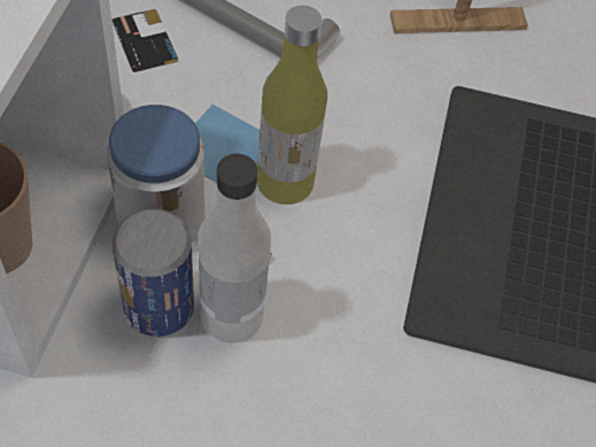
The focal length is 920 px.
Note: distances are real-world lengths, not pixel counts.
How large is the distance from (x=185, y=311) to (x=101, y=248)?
0.123 meters

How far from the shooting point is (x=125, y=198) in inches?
32.51

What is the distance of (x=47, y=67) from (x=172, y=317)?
0.248 meters

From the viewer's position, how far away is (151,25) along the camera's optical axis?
1.060m

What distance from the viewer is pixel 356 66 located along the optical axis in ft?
3.452

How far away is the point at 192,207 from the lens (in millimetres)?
852

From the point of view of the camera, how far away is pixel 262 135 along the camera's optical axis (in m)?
0.875

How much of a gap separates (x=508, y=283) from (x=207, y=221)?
325 mm

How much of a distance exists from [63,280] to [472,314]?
15.18 inches

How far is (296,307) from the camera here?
0.879m

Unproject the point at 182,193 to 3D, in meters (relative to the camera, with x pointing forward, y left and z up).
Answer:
(0.820, 0.103, 0.026)

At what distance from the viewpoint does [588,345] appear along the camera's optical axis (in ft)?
2.844

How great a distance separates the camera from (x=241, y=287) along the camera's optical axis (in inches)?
30.19

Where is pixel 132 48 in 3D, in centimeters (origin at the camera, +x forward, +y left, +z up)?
(103.9, 18.6, 19.6)
